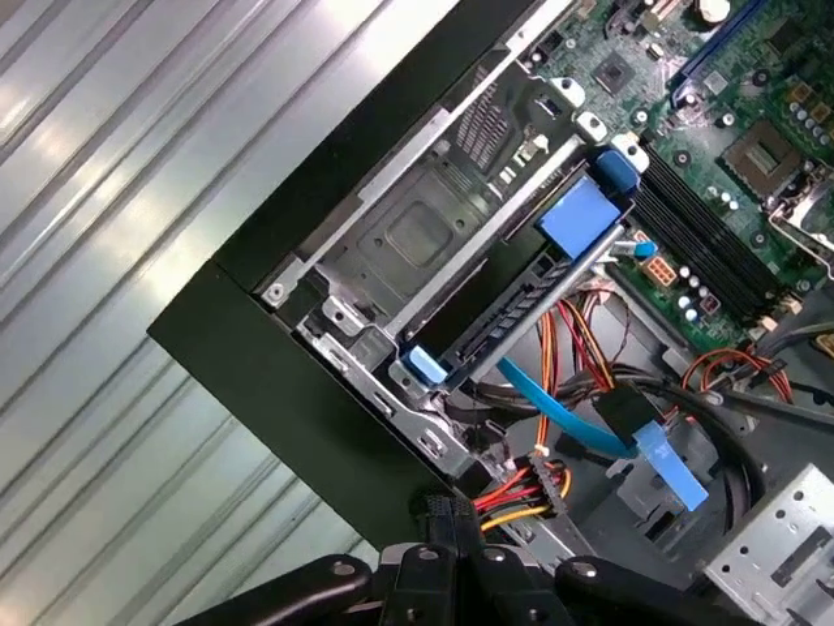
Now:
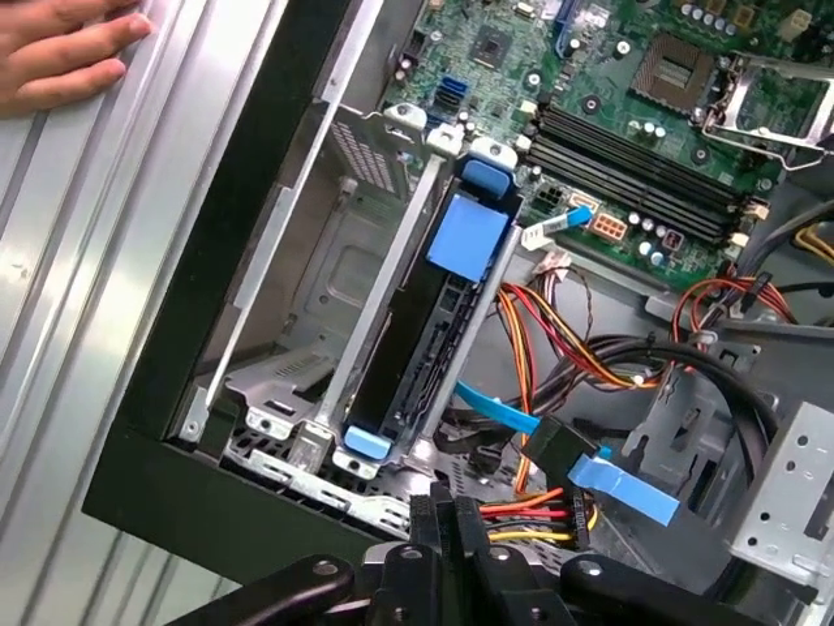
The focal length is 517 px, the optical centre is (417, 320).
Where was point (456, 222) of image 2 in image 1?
[573, 201]
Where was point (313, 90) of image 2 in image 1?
[503, 35]
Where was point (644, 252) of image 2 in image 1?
[682, 305]
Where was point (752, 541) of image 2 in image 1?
[725, 569]
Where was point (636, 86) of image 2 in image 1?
[727, 158]
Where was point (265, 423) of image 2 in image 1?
[339, 315]
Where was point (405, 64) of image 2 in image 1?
[536, 57]
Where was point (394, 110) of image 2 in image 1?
[557, 81]
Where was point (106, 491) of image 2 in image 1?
[177, 320]
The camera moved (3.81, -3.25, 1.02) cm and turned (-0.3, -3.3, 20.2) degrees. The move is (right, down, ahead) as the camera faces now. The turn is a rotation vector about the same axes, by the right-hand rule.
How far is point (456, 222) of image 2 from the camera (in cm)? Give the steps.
In image 1: (573, 201)
Lens distortion: small
Corrected for the turn = (573, 201) rotated by (0.3, 3.3, -20.2) degrees = (553, 144)
Shift in x = 553 - 456 = 97 px
Pixels from centre = 553 - 417 = 136 px
Depth = (focal length * move right - pixels from centre * move ahead) / shift = (517 * 3.81 - 136 * 1.02) / 97 = (1969.77 - 138.72) / 97 = 1831.05 / 97 = 18.9 cm
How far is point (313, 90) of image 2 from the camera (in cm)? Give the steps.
In image 1: (503, 35)
Lens distortion: small
Corrected for the turn = (503, 35) rotated by (0.3, 3.3, -20.2) degrees = (428, 12)
Shift in x = 428 - 313 = 115 px
Pixels from centre = 428 - 417 = 11 px
Depth = (focal length * move right - pixels from centre * move ahead) / shift = (517 * 3.81 - 11 * 1.02) / 115 = (1969.77 - 11.22) / 115 = 1958.55 / 115 = 17.0 cm
